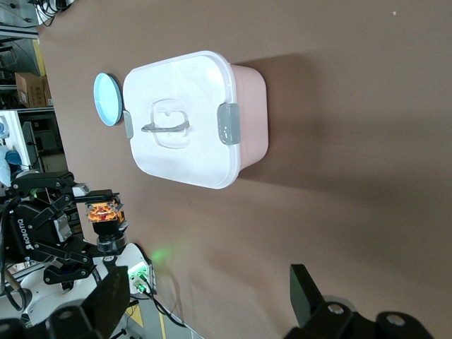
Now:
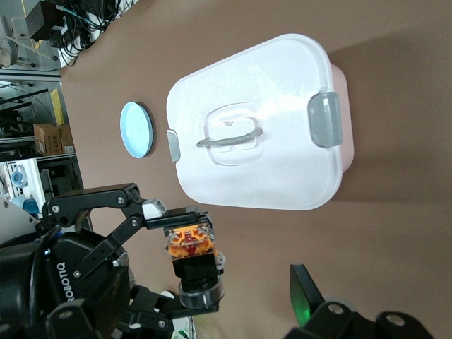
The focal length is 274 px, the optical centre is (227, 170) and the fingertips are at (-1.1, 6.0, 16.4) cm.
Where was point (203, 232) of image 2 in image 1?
[111, 207]
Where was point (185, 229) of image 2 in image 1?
[99, 204]
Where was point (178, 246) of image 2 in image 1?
[95, 214]
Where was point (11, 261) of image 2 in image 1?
out of view
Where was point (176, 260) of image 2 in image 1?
[93, 223]
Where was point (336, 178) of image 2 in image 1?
[235, 167]
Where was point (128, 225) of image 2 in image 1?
[63, 199]
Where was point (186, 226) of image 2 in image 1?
[99, 202]
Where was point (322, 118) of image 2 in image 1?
[225, 122]
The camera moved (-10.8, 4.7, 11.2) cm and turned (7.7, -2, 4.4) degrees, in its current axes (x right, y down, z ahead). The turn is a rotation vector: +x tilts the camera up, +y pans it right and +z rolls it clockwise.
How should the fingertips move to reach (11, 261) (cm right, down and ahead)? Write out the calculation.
Match in image 1: out of view, so can't triangulate
Depth by eye ~ 21.8 cm
Right of the camera ~ -17.4 cm
Down from the camera ~ 7.3 cm
From the fingertips = (right, down, depth) - fingertips = (-17.4, 7.3, 21.8) - (-1.1, 6.0, 16.4) = (-16.3, 1.3, 5.4) cm
If I closed now, would that point be between the fingertips? no
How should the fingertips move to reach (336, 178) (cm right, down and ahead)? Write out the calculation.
Match in image 1: (235, 167)
Lens distortion: small
Without the rotation = (235, 167) rotated by (-7.7, 2, -4.4) degrees = (246, 203)
Shift in x = 246 - 336 = -90 px
Pixels from centre = 246 - 227 = 19 px
Depth = (focal length * move right - pixels from centre * move ahead) / shift = (274 * (-10.8) - 19 * 11.2) / (-90) = (-2959.2 - 212.8) / (-90) = -3172 / (-90) = 35.2 cm
Right of the camera = (x - centre x) * depth / focal length = (336 - 227) * 35.2 / 274 = 14.0 cm
Down from the camera = (y - centre y) * depth / focal length = (178 - 170) * 35.2 / 274 = 1.0 cm
From the fingertips = (right, down, depth) - fingertips = (14.0, 1.0, 35.2) - (-1.1, 6.0, 16.4) = (15.1, -5.0, 18.8) cm
If I closed now, would that point be between the fingertips? no
